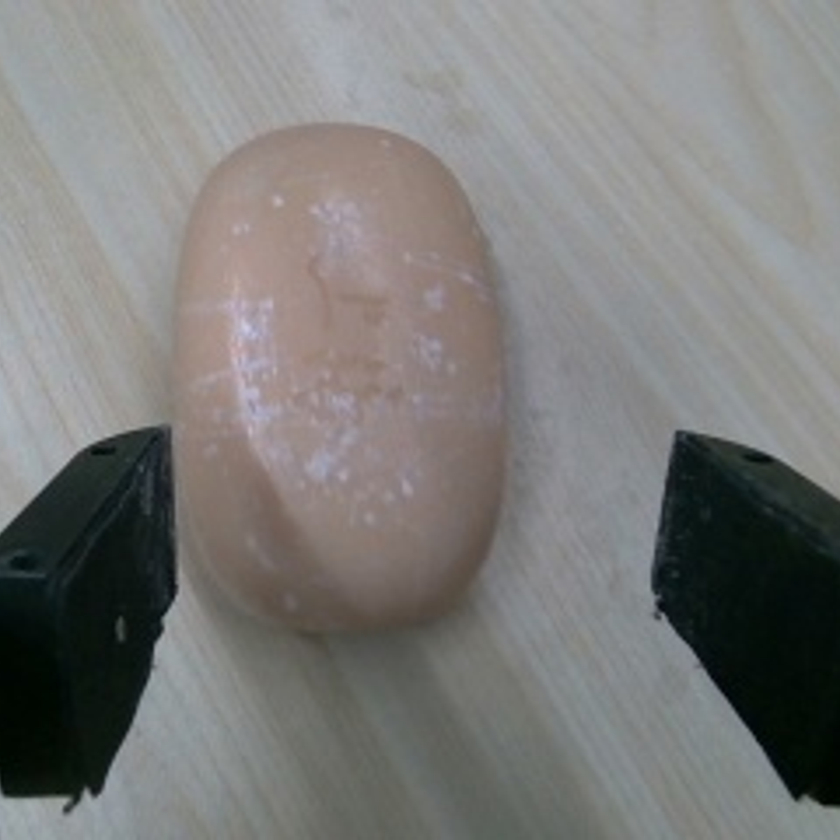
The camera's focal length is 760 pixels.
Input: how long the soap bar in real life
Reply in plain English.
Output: The span of the soap bar along its longest direction is 8.9 centimeters.
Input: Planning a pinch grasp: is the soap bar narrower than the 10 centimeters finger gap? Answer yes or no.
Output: Yes
